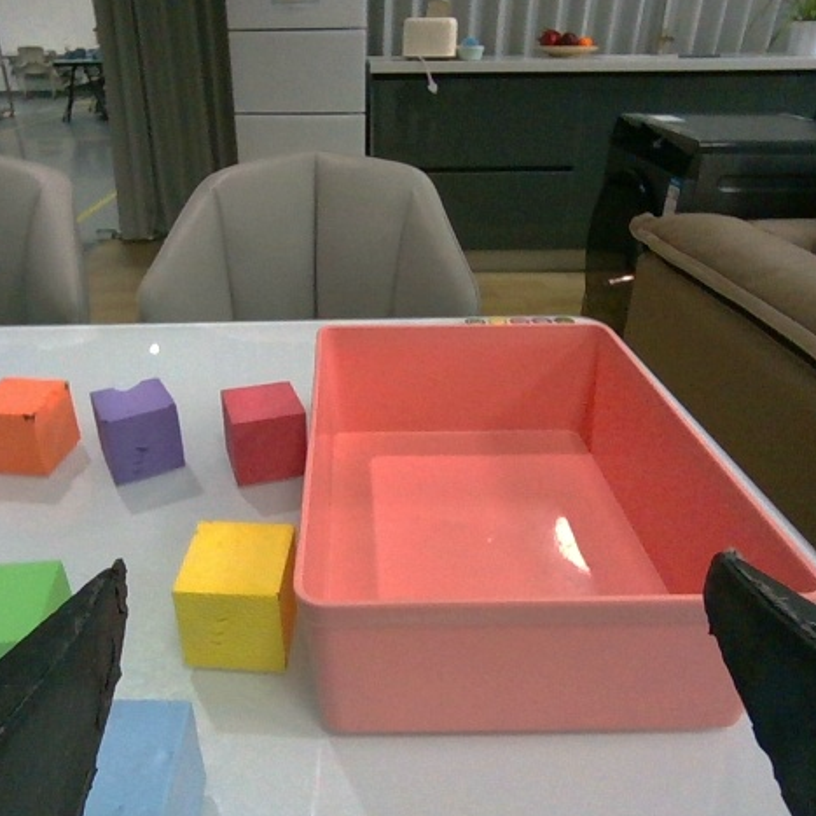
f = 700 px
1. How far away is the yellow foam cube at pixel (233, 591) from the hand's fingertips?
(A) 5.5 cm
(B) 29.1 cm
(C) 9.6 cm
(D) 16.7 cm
B
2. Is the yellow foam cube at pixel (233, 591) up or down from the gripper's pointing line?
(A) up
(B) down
B
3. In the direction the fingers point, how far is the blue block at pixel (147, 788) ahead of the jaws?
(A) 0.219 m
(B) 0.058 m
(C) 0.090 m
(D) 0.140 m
C
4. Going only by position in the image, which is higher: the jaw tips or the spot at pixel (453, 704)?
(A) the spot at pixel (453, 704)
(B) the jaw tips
B
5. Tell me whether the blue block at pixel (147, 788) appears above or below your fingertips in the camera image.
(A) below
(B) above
A
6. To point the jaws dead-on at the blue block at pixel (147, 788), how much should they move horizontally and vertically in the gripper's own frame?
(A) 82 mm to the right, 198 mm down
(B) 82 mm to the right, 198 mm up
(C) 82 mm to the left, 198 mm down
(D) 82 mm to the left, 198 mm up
C
